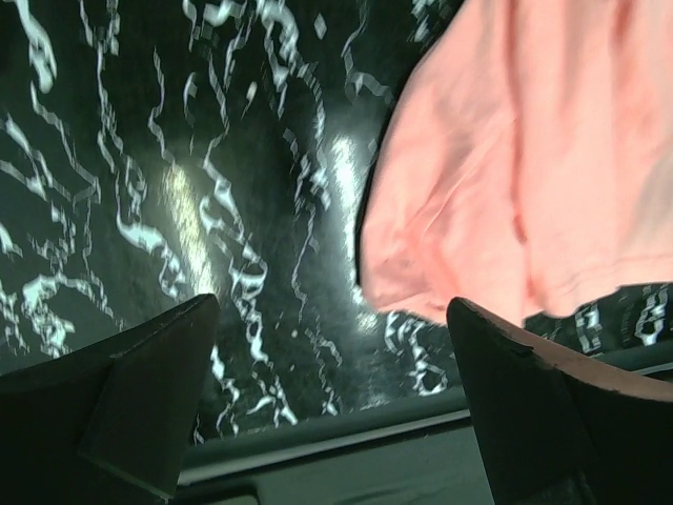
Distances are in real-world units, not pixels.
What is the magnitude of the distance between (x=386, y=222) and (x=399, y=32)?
125 millimetres

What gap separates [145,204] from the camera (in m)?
0.27

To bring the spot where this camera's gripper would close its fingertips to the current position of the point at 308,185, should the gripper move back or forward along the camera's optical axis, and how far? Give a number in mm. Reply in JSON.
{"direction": "forward", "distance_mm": 136}

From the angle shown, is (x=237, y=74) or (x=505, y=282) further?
(x=505, y=282)

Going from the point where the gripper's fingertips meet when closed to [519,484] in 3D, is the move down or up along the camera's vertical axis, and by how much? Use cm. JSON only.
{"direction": "down", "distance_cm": 3.3}

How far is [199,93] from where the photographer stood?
258 mm

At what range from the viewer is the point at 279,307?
1.011 ft

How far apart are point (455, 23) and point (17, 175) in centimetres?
29.1

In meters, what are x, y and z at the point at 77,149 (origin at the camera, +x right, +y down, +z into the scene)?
(-0.165, -0.067, 0.257)

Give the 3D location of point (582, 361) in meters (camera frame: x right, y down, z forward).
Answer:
(0.054, 0.023, 0.090)

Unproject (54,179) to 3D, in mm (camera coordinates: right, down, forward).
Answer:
(-182, -49, 260)

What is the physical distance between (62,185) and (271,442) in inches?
9.86

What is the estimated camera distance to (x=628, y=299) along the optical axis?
1.167ft

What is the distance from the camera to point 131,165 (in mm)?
264

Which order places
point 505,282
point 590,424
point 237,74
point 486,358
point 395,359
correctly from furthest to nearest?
1. point 395,359
2. point 505,282
3. point 237,74
4. point 486,358
5. point 590,424

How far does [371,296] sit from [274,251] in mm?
76

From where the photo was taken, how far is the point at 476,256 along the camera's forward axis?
0.920 feet

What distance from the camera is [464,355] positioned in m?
0.14

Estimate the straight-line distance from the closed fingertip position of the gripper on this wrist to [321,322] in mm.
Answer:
171

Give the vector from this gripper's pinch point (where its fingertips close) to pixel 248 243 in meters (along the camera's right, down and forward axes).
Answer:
(-0.061, -0.028, 0.141)

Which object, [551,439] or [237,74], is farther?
[237,74]

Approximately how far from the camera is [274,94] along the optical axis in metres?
0.27

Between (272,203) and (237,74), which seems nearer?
(237,74)

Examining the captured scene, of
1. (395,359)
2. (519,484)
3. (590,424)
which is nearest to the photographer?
(590,424)

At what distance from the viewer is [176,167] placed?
0.27m

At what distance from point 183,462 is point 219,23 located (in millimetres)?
330

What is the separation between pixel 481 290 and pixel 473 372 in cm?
17.4
